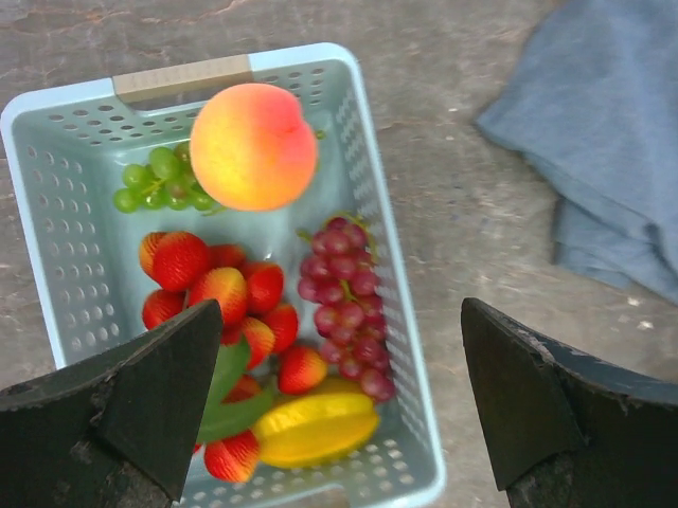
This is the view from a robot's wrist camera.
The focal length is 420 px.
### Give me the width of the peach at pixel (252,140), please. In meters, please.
0.07 m.

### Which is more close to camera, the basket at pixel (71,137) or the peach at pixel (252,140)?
The peach.

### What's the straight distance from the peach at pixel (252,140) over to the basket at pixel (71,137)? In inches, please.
6 in.

